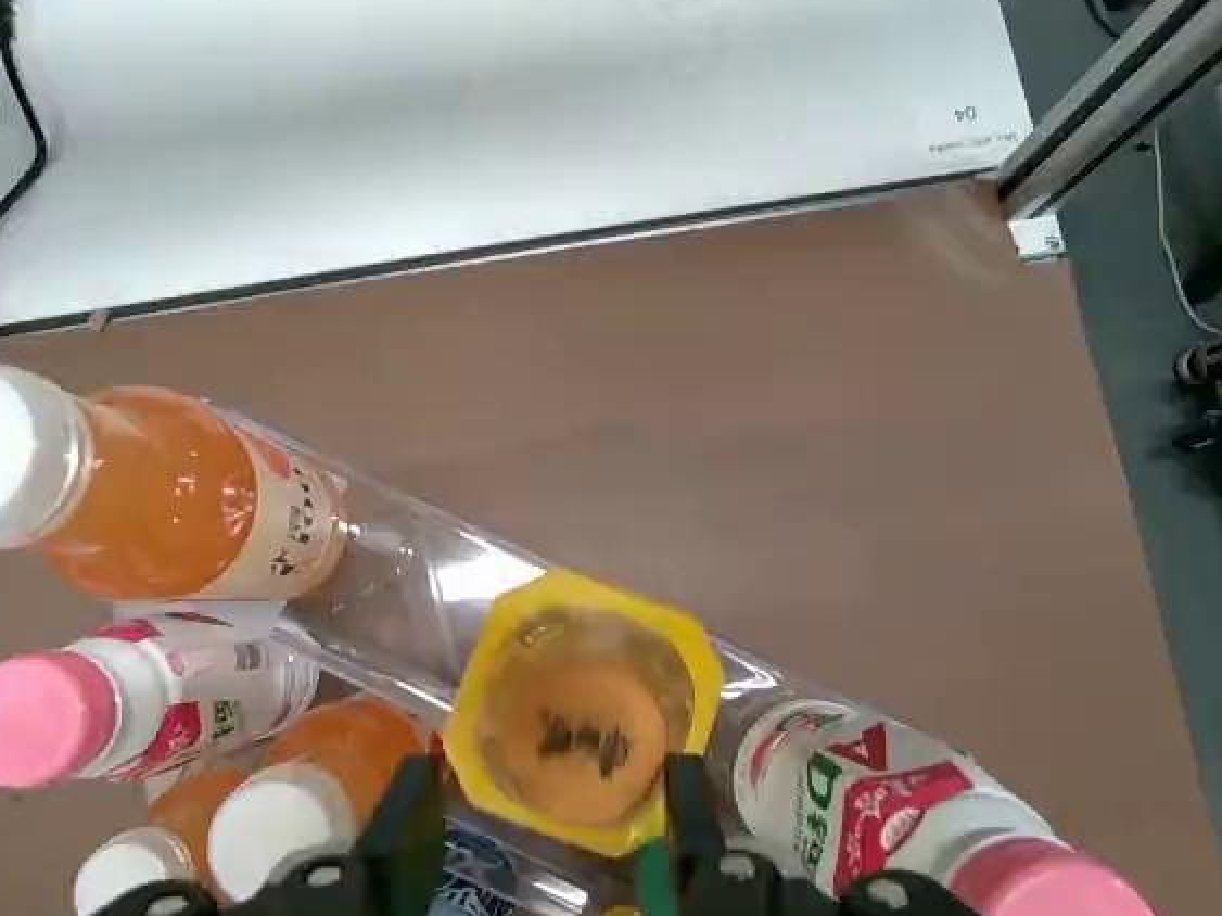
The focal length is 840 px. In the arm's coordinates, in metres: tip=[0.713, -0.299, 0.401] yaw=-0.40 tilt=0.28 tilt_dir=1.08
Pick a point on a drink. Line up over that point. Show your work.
Drink: pixel (153, 500)
Going straight down, the gripper lands at: (560, 760)
Gap right in the picture ≈ -0.108 m
Gap up in the picture ≈ 0.062 m
Picture right, in the arm's axes = (cos(yaw), sin(yaw)) = (cos(-0.40), sin(-0.40)) = (0.921, -0.389)
Picture up, in the arm's axes = (-sin(yaw), cos(yaw)) = (0.389, 0.921)
Move = gap right * picture right + gap up * picture up = -0.108 * (0.921, -0.389) + 0.062 * (0.389, 0.921) = (-0.075, 0.099) m
Target = tip + move = (0.713, -0.299) + (-0.075, 0.099) = (0.638, -0.200) m
Distance to move = sqrt((-0.075)^2 + 0.099^2) = 0.124 m
Lined up before moving (within 0.02 m)? 0.124 >= 0.02, so no
